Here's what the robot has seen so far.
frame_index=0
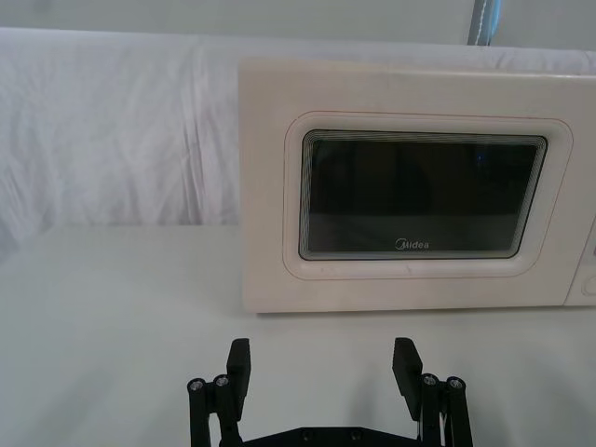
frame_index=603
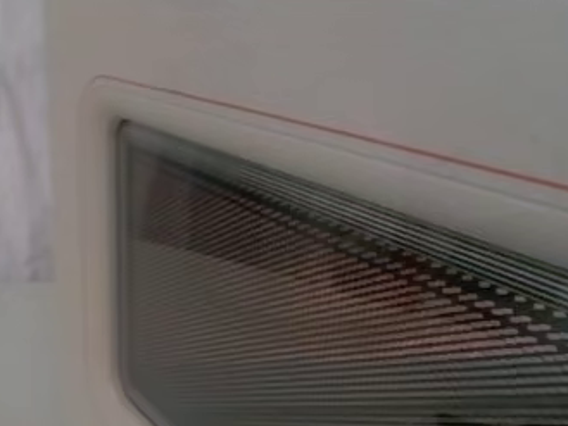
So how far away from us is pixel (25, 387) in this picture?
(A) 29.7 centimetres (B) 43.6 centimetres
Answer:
B
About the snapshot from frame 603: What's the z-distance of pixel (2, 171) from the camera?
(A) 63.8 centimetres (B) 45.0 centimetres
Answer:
A
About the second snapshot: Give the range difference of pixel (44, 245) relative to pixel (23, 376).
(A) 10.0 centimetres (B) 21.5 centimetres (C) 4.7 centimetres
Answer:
B
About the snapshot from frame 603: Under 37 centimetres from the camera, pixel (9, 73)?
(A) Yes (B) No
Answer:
B
